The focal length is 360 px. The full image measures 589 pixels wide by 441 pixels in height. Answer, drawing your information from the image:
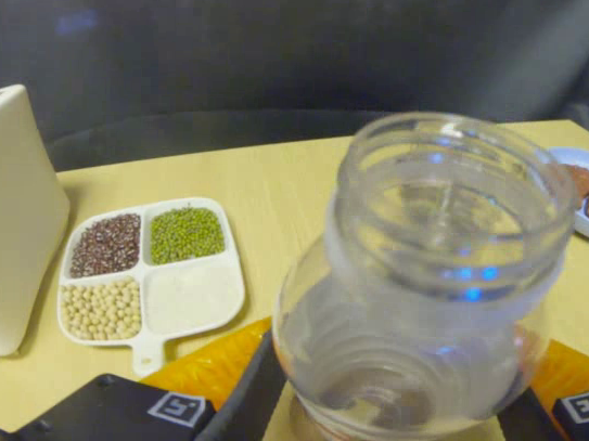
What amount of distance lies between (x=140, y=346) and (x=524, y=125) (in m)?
0.619

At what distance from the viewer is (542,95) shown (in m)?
0.537

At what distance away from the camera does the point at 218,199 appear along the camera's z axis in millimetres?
331

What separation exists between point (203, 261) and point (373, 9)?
451 millimetres

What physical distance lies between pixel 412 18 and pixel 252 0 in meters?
0.245

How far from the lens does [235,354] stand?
120 mm

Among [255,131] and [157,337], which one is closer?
[157,337]

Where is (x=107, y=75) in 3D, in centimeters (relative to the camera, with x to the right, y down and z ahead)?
(-29.4, -22.5, 43.3)

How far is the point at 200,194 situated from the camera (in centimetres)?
34.1

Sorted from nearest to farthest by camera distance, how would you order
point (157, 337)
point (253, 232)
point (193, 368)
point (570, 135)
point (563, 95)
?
point (193, 368)
point (157, 337)
point (253, 232)
point (570, 135)
point (563, 95)

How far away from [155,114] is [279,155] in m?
0.243

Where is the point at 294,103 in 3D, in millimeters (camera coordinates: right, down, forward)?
(-7, -201, 515)

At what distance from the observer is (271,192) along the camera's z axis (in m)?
0.340

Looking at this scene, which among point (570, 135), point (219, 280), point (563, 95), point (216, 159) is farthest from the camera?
point (563, 95)

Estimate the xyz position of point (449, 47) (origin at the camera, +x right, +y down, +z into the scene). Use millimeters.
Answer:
(237, -325, 472)

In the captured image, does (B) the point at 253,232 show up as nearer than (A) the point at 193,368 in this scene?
No

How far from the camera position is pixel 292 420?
166mm

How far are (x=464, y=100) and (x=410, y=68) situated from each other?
0.133 metres

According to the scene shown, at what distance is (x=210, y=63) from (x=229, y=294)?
0.387 meters

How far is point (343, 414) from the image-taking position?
0.085 meters

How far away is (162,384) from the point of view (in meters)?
0.099

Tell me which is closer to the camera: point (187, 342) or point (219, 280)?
point (187, 342)

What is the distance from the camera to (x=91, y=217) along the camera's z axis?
292 mm
